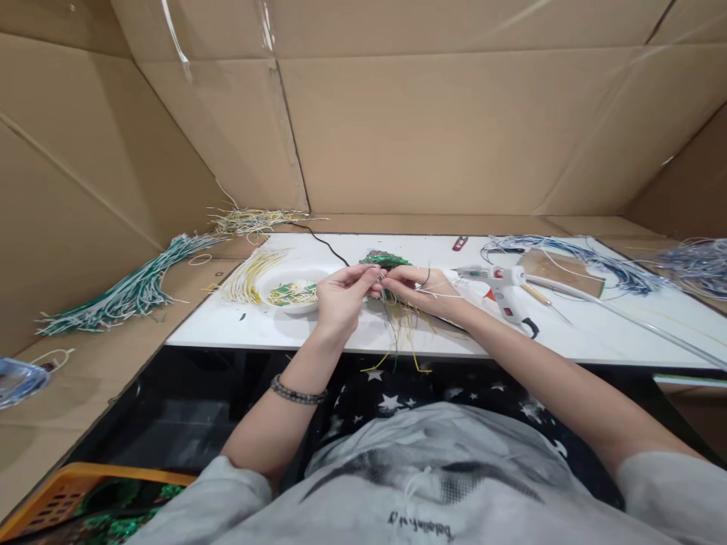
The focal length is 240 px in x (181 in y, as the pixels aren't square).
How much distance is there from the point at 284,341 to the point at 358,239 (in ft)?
1.243

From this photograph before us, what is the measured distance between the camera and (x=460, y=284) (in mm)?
439

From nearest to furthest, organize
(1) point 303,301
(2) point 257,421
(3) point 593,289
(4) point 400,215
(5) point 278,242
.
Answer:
(2) point 257,421 < (1) point 303,301 < (3) point 593,289 < (5) point 278,242 < (4) point 400,215

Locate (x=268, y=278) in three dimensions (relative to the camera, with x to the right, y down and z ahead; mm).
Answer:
(-173, 13, 440)

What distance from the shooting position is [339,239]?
613 millimetres

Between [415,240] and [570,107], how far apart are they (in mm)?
495

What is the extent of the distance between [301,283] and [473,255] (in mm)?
377

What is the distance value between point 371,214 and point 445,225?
23.6cm

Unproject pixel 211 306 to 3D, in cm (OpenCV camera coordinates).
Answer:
(-24.8, 7.3, 39.4)

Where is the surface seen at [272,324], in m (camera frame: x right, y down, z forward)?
(-0.137, 0.105, 0.364)

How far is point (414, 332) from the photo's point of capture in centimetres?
34.4

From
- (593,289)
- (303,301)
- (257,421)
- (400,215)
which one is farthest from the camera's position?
(400,215)

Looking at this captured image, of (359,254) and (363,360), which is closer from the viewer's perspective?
(363,360)

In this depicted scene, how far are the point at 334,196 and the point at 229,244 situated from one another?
1.166 ft

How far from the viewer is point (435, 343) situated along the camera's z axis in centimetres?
32.7

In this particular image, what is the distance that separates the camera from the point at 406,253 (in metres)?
0.539

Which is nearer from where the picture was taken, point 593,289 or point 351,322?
point 351,322

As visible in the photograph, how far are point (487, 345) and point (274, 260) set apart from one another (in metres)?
0.442

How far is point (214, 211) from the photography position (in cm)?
67.0

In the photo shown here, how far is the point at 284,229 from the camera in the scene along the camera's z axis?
657mm

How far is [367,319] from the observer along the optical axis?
37.0cm

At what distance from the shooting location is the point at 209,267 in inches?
19.33

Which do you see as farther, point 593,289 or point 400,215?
point 400,215
